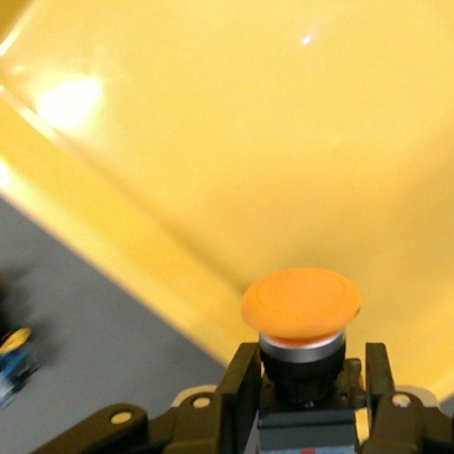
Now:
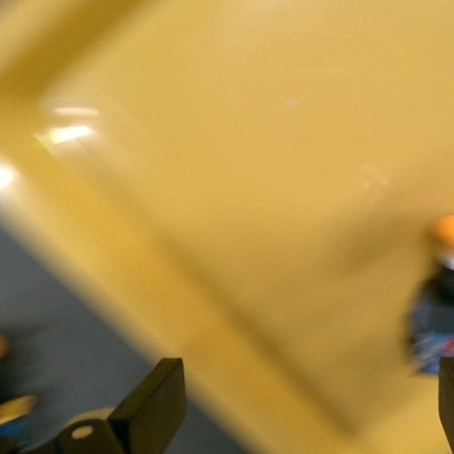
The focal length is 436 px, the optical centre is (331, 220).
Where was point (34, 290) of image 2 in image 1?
[11, 237]
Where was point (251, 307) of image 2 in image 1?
[206, 241]
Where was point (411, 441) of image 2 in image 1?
hidden
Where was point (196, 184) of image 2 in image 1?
[138, 129]
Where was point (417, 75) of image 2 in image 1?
[334, 5]
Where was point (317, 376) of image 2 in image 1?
hidden
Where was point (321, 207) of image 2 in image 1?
[257, 143]
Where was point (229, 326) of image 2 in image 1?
[187, 259]
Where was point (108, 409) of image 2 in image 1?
[95, 338]
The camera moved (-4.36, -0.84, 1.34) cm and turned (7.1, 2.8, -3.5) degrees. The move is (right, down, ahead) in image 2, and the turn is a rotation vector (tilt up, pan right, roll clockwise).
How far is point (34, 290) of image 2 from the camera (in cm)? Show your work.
Same point in image 1: (11, 237)
Lens distortion: small
Without the rotation = (11, 237) rotated by (-7.1, -2.8, 3.5) degrees = (-29, 272)
Disparity in x = -29 − 34 = -63 px
Pixels from centre = -29 − 331 = -360 px
Depth = (focal length × move right − pixels from centre × move ahead) ÷ disparity = (436 × (-4.36) − (-360) × 1.34) ÷ (-63) = (-1900.96 − (-482.4)) ÷ (-63) = -1418.56 ÷ (-63) = 22.5 cm
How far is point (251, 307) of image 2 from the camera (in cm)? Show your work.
Same point in image 1: (206, 241)
Lens distortion: small
Without the rotation = (206, 241) rotated by (-7.1, -2.8, 3.5) degrees = (178, 288)
Disparity in x = 178 − 251 = -73 px
Pixels from centre = 178 − 331 = -153 px
Depth = (focal length × move right − pixels from centre × move ahead) ÷ disparity = (436 × (-4.36) − (-153) × 1.34) ÷ (-73) = (-1900.96 − (-205.02)) ÷ (-73) = -1695.94 ÷ (-73) = 23.2 cm
